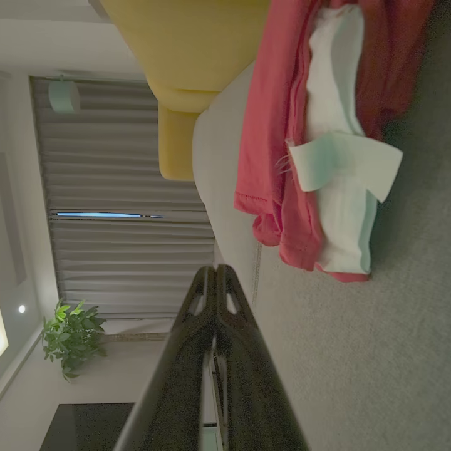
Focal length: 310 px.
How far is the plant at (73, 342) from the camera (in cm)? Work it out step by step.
True size ≈ 72.8 cm
Endpoints: (73, 309), (75, 377)
Size in the image = sqrt((75 - 73)^2 + (377 - 309)^2) = 68 px
Distance from the camera = focal length * true size / size in the image = 310 * 72.8 / 68 = 331.9 cm
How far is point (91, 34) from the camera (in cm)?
168.9
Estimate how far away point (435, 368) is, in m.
0.146
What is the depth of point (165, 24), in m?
0.567
